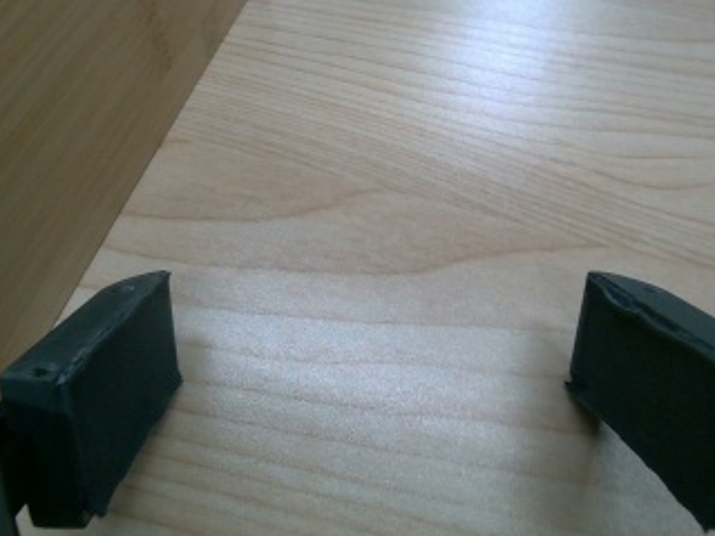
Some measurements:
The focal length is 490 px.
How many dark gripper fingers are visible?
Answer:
There are two dark gripper fingers.
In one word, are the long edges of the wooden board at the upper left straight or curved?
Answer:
straight
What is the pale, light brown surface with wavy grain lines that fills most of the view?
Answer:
a wooden tabletop
Say whether the surface at (x=5, y=349) is located less than 59 millimetres from the camera that shot this. Format: JSON
Answer:
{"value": false}
